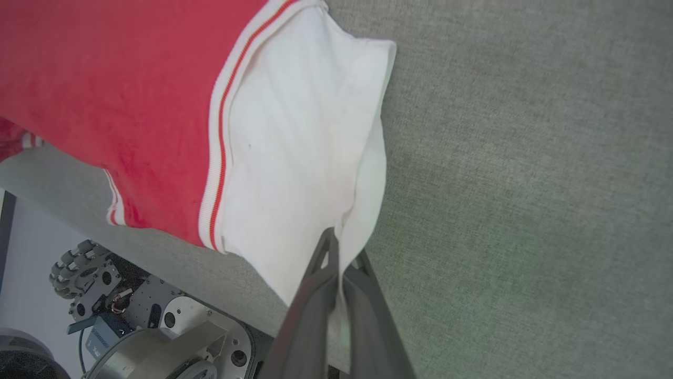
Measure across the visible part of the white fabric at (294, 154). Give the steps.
Physical size ≈ 8.2 cm
Edges: (231, 149), (384, 161)
Size in the image = √((384 - 231)² + (161 - 149)²) = 153 px
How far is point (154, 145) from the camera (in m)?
0.160
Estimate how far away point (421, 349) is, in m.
0.127
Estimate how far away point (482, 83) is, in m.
0.118
